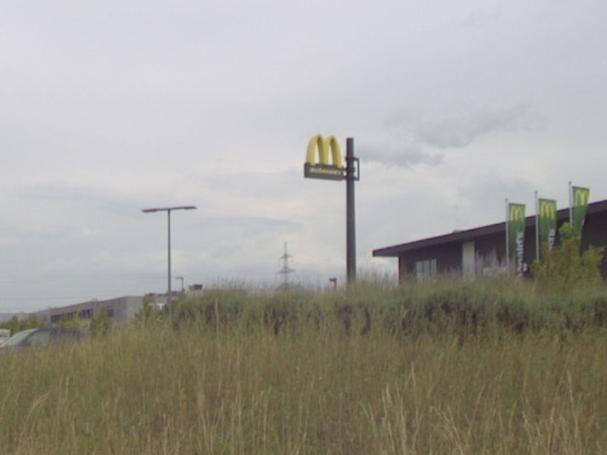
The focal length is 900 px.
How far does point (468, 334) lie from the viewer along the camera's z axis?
39.3 ft

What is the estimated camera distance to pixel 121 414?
915cm

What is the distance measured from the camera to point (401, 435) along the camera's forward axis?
25.4 ft

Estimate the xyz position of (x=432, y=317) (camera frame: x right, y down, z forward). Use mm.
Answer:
(1689, 1165, 12079)

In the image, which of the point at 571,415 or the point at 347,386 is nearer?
the point at 571,415

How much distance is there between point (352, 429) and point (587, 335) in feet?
14.7

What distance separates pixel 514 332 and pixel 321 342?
247 centimetres

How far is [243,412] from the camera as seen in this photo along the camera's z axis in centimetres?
867

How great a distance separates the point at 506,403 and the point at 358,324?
12.1ft

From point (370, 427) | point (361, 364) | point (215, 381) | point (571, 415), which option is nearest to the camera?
point (571, 415)

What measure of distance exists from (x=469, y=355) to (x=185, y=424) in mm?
3321

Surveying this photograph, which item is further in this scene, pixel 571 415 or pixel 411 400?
pixel 411 400

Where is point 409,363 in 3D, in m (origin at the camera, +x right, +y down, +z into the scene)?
(1.18, 1.49, 10.22)

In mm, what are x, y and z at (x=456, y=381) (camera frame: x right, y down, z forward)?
(1547, 1538, 9301)

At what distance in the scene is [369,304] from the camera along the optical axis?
12.9m

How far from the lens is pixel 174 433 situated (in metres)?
8.44

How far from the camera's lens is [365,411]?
859 cm

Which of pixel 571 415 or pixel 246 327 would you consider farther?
pixel 246 327

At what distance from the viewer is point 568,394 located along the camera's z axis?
8513mm

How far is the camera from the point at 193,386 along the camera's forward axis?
10.1 meters

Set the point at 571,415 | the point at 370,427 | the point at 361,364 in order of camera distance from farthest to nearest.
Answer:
the point at 361,364
the point at 370,427
the point at 571,415

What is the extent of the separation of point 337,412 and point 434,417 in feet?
3.44

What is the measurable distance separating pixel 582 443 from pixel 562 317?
446cm
